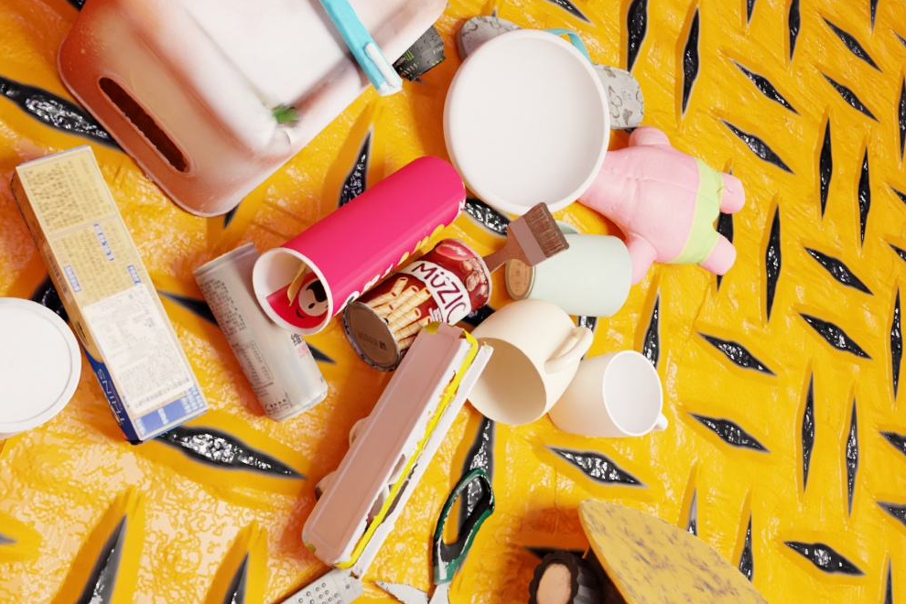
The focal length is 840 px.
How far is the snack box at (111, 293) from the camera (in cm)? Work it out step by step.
Edges: (43, 157), (170, 430)
True size parallel to the image plane ≈ 21.5 cm
Apparent size = √((170 - 43)² + (430 - 157)²) = 301 px
Distance = focal length · true size / apparent size = 840 · 21.5 / 301 = 60.0 cm
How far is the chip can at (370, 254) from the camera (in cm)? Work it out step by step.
Edges: (263, 310), (464, 184)
True size parallel to the image plane ≈ 19.5 cm
Apparent size = √((464 - 263)² + (310 - 184)²) = 237 px
Distance = focal length · true size / apparent size = 840 · 19.5 / 237 = 69.1 cm
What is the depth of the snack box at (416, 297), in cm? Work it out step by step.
Edges: (353, 349), (481, 257)
True size parallel to the image plane ≈ 13.8 cm
Apparent size = √((481 - 353)² + (349 - 257)²) = 158 px
Distance = focal length · true size / apparent size = 840 · 13.8 / 158 = 73.4 cm
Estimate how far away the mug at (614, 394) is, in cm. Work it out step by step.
Edges: (549, 418), (666, 418)
True size parallel to the image plane ≈ 11.6 cm
Apparent size = 666 - 549 = 117 px
Distance = focal length · true size / apparent size = 840 · 11.6 / 117 = 83.3 cm
